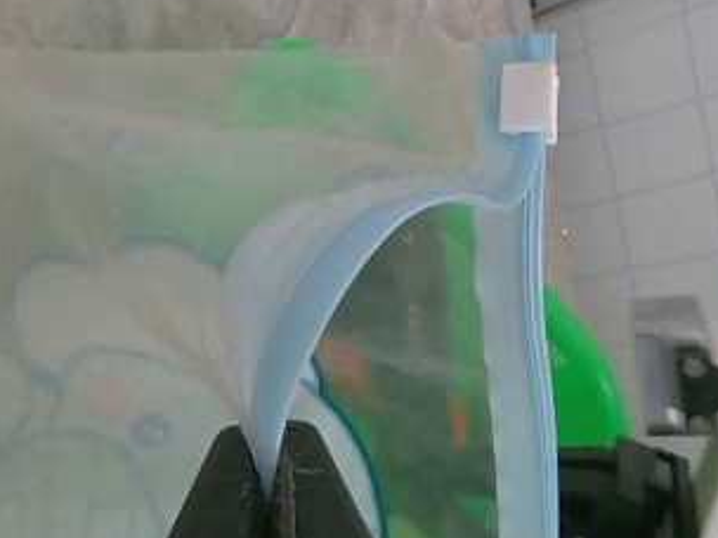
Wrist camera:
The spot at pixel x=605, y=10 — depth? A rough figure will do. The depth is 37 inches.
Assess if the spot at pixel x=615, y=510 is at a larger distance from the camera than the spot at pixel x=244, y=43. Yes or no? no
How much farther from the viewer is the spot at pixel x=716, y=466 than the spot at pixel x=353, y=532? A rough figure will do. 10 inches behind.
What depth would a depth sensor at the camera report for the spot at pixel x=237, y=451? A rough figure will do. Approximately 3 inches.
